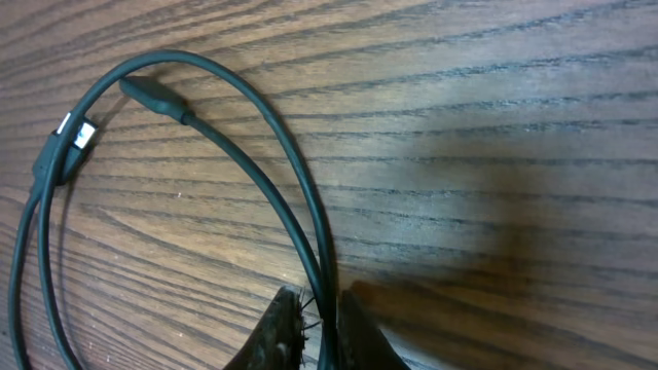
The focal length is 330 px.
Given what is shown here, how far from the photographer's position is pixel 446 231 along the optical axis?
0.09 meters

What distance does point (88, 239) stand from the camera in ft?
0.51

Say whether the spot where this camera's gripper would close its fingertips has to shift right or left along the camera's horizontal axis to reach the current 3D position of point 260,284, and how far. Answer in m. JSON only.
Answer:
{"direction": "left", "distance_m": 0.023}

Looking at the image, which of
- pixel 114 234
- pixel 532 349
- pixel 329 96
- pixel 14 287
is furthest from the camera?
pixel 14 287

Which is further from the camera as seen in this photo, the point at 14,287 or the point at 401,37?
the point at 14,287

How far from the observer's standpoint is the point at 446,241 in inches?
3.68

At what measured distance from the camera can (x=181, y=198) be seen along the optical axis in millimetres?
132

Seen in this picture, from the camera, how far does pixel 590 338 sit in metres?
0.08

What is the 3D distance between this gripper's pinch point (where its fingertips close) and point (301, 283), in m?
0.02

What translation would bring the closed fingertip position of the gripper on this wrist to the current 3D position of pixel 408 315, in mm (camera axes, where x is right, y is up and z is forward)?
(25, -4, 3)

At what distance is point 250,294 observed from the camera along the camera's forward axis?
0.12m

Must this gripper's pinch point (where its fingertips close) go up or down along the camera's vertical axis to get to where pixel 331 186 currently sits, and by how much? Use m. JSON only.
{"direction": "up", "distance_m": 0.034}

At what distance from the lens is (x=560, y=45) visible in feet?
0.27

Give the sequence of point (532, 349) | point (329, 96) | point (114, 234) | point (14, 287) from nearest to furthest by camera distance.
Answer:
1. point (532, 349)
2. point (329, 96)
3. point (114, 234)
4. point (14, 287)

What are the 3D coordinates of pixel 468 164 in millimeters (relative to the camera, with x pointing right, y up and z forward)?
(39, 5, 91)

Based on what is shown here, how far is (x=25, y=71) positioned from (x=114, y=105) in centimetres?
7.3

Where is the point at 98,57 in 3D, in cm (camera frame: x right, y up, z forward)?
(-10.3, 5.7, 15.0)

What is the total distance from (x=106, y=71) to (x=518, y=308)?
181 millimetres

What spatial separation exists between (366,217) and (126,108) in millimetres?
115

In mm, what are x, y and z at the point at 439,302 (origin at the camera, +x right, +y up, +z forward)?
(32, -34, 95)

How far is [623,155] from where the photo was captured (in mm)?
78

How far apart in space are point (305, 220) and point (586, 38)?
9.0 centimetres

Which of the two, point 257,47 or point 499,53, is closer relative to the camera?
point 499,53

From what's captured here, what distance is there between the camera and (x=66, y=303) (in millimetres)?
162

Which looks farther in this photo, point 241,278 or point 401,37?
point 241,278

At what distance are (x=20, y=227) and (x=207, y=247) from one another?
118 millimetres

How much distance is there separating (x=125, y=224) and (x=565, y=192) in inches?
6.31
